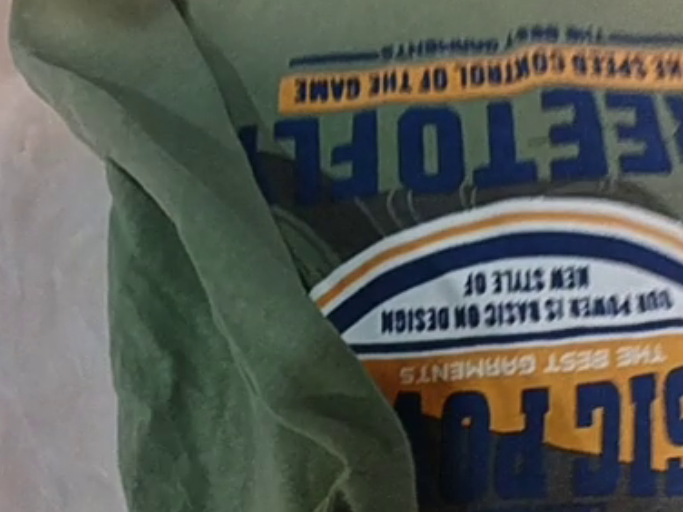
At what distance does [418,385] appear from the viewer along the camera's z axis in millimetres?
160

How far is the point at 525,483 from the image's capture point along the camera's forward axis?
0.148 meters

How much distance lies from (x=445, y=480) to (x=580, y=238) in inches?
2.87

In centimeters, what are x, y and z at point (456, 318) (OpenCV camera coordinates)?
(3.0, 1.6, 16.1)

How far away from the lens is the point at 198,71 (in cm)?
18.5

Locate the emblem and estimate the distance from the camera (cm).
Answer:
(589,423), 14.7 cm

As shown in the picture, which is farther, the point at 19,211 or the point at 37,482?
the point at 19,211

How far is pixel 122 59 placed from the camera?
0.590ft

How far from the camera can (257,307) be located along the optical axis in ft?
0.433

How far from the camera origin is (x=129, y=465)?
0.165m

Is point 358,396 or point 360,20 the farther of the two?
point 360,20

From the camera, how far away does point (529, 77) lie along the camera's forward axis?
16.9 cm

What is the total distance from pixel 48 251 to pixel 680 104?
0.692 ft

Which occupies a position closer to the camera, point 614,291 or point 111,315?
point 614,291

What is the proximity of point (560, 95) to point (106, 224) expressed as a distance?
0.149 meters

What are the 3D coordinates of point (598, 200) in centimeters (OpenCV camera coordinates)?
(6.9, -1.5, 15.7)

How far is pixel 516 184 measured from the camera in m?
0.164

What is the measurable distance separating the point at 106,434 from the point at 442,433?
10.6cm
